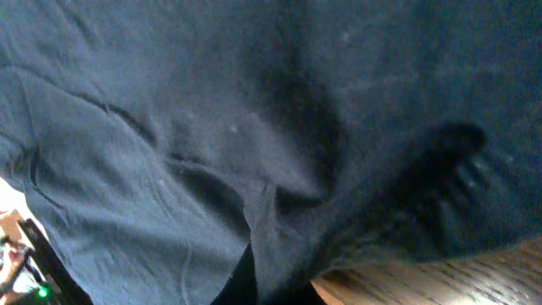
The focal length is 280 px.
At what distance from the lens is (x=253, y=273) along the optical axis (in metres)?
0.067

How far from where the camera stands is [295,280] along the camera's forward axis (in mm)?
64

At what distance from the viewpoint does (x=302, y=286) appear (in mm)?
61

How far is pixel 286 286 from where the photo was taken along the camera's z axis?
2.39 inches
